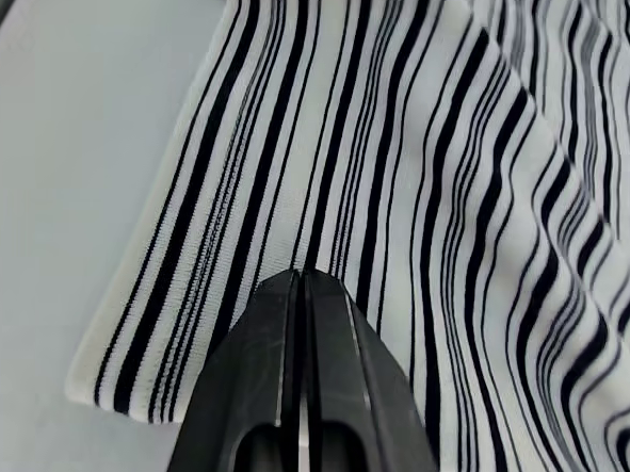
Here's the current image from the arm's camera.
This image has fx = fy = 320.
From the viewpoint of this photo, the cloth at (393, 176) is 11.9 cm away.
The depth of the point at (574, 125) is 16.0 cm.
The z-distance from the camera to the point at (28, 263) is 8.8 cm.
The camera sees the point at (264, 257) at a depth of 9.9 cm.
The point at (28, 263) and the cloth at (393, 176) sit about 11.7 cm from each other.
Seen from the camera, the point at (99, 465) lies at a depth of 7.8 cm.
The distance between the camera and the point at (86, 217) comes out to 9.4 cm.
